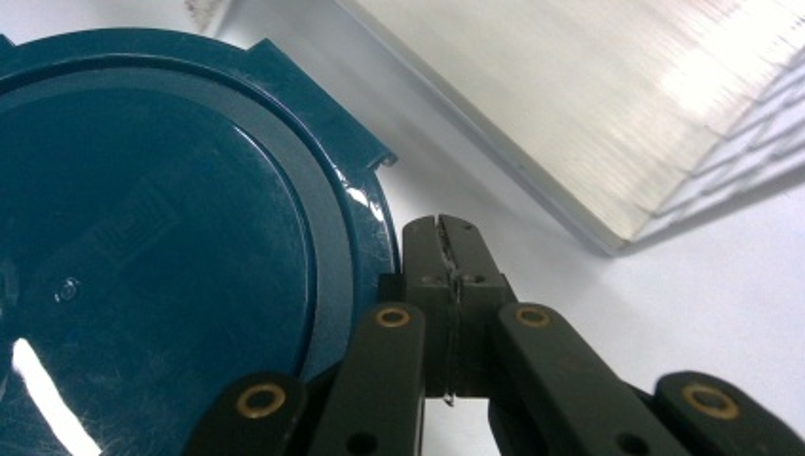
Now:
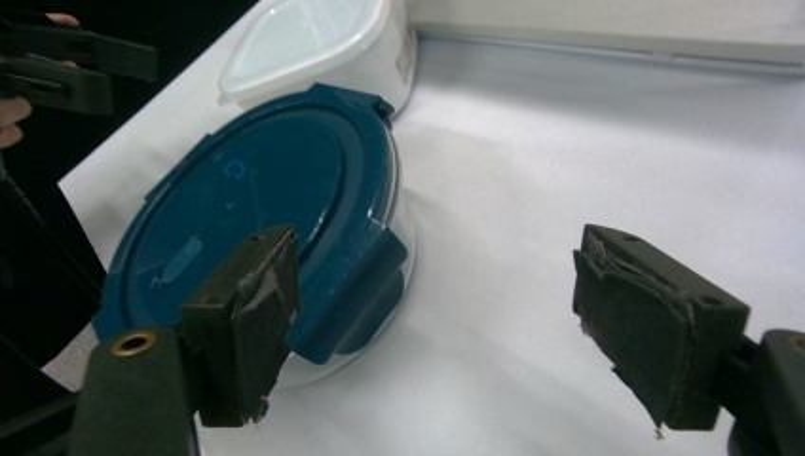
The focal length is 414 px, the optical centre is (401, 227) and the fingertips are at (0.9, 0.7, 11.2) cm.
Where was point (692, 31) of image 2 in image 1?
[546, 155]
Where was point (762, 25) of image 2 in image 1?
[602, 188]
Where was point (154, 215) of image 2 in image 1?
out of view
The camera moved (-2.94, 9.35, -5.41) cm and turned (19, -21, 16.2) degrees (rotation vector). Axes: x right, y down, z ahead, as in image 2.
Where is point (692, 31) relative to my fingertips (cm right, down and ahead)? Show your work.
In image 1: (546, 155)
Lens distortion: small
Corrected for the turn = (546, 155) rotated by (-19, 21, -16.2) degrees = (732, 223)
Disparity in y = 223 − 31 = 192 px
Pixels from centre = 223 − 227 = -4 px
Depth = (focal length × move down − pixels from centre × move ahead) ÷ disparity = (414 × 9.35 − (-4) × (-5.41)) ÷ 192 = (3870.9 − 21.64) ÷ 192 = 3849.26 ÷ 192 = 20.0 cm
Right of the camera = (x − centre x) × depth ÷ focal length = (692 − 401) × 20.0 ÷ 414 = 14.1 cm
Down from the camera = (y − centre y) × depth ÷ focal length = (31 − 227) × 20.0 ÷ 414 = -9.5 cm
From the fingertips = (right, down, depth) − fingertips = (14.1, -9.5, 20.0) − (0.9, 0.7, 11.2) = (13.2, -10.2, 8.8) cm
Is that point where the fingertips would close? no
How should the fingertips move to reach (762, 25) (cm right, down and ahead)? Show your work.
In image 1: (602, 188)
Lens distortion: small
Corrected for the turn = (602, 188) rotated by (-19, 21, -16.2) degrees = (836, 237)
Disparity in y = 237 − 25 = 212 px
Pixels from centre = 237 − 227 = 10 px
Depth = (focal length × move down − pixels from centre × move ahead) ÷ disparity = (414 × 9.35 − 10 × (-5.41)) ÷ 212 = (3870.9 − (-54.1)) ÷ 212 = 3925 ÷ 212 = 18.5 cm
Right of the camera = (x − centre x) × depth ÷ focal length = (762 − 401) × 18.5 ÷ 414 = 16.1 cm
Down from the camera = (y − centre y) × depth ÷ focal length = (25 − 227) × 18.5 ÷ 414 = -9.0 cm
From the fingertips = (right, down, depth) − fingertips = (16.1, -9.0, 18.5) − (0.9, 0.7, 11.2) = (15.2, -9.7, 7.3) cm
Is that point where the fingertips would close? no
